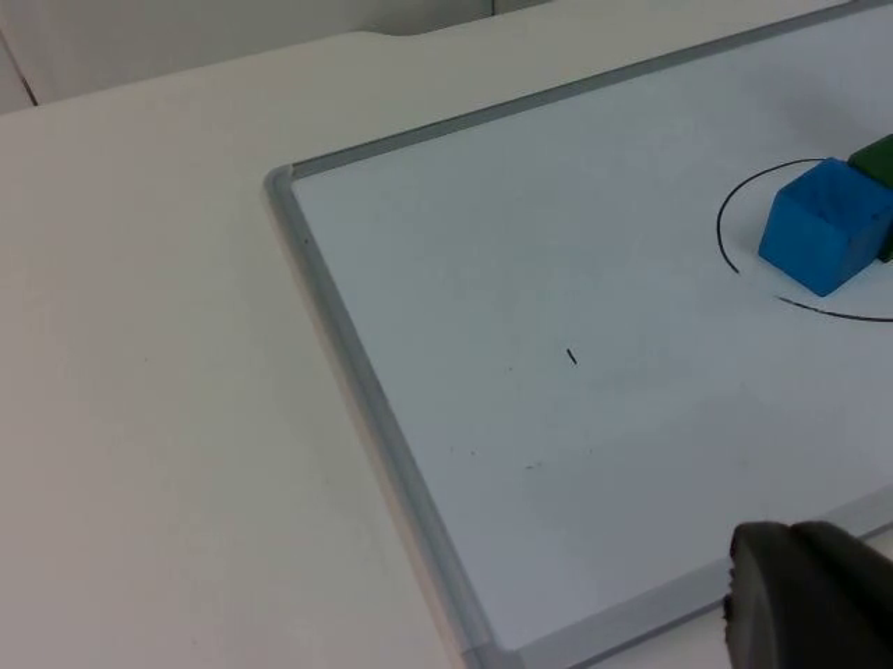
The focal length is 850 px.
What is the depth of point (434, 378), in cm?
48.5
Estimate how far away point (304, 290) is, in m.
0.54
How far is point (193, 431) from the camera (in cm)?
47.1
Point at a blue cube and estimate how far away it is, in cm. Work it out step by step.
Location: (826, 227)
Endpoints: (794, 279), (859, 172)
Apparent span = sqrt((859 - 794)^2 + (279 - 172)^2) = 125 px
True span ≈ 7.0 cm
Depth = focal length * true span / apparent span = 850 * 7.0 / 125 = 47.6 cm
